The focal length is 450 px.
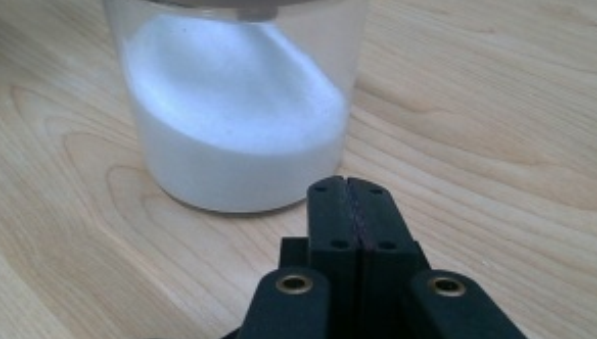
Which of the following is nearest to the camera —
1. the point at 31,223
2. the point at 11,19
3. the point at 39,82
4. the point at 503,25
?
the point at 31,223

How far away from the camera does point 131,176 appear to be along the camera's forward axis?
0.17 meters

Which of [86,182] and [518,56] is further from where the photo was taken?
[518,56]

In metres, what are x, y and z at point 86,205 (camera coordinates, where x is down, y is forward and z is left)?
(0.013, 0.157, 0.074)

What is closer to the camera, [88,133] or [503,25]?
[88,133]

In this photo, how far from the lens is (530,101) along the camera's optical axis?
8.68 inches

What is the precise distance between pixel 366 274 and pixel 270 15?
0.197 ft

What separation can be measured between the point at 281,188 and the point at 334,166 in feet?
0.09

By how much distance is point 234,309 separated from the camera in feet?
0.43

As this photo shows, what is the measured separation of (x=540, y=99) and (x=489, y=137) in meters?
0.05

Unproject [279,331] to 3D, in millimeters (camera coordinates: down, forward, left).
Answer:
(23, 61, 3)

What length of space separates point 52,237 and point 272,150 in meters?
0.08

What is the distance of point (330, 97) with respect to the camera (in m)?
0.13

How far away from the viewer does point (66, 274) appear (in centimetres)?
13.6

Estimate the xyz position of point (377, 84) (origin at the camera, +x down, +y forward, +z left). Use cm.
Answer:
(-4.2, 22.3, -3.9)

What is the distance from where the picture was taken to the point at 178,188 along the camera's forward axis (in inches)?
5.93

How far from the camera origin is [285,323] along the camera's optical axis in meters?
0.06

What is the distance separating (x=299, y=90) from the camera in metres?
0.12

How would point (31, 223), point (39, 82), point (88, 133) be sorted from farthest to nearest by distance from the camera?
point (39, 82) → point (88, 133) → point (31, 223)

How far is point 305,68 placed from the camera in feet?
0.39

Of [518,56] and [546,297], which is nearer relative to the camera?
[546,297]

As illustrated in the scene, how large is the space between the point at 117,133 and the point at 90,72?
5.1 centimetres

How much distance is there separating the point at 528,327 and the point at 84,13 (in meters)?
0.27
